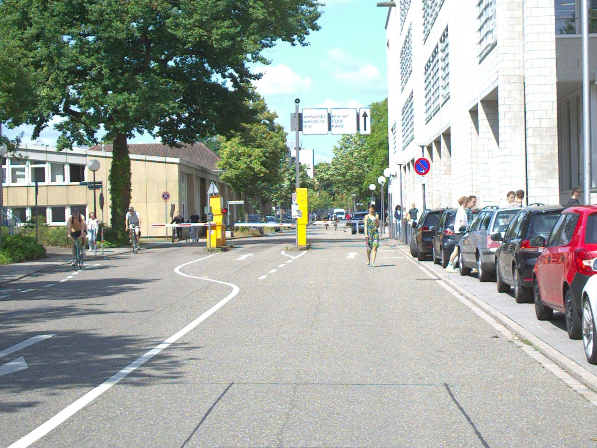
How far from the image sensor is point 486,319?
60.0 ft

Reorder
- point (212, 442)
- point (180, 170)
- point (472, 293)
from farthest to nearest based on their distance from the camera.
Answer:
point (180, 170) > point (472, 293) > point (212, 442)

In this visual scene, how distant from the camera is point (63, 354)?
1412 cm

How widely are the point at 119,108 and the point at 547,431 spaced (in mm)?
48599

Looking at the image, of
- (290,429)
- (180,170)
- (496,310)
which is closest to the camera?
(290,429)

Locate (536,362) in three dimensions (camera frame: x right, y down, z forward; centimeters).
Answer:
(246, 141, 1319)

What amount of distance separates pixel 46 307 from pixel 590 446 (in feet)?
48.9

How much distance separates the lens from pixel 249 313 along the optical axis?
1948cm

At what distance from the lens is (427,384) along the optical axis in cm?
1138

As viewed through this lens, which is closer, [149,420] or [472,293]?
[149,420]

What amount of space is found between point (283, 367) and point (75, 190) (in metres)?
67.8

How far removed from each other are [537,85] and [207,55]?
37834mm

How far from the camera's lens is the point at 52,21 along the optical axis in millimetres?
56316

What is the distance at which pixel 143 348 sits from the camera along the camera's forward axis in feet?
48.3

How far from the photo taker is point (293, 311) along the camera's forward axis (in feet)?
64.6

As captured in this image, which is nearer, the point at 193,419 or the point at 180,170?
the point at 193,419

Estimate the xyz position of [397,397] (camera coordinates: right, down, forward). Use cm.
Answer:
(83, 145, 1073)

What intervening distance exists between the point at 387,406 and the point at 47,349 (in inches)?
229

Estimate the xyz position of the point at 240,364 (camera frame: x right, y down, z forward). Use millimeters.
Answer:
(-589, 1425, 13024)

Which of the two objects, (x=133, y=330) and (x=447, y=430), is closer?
(x=447, y=430)

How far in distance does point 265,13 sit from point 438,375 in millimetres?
44362

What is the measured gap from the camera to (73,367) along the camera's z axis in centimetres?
1288

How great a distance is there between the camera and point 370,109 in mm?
50822
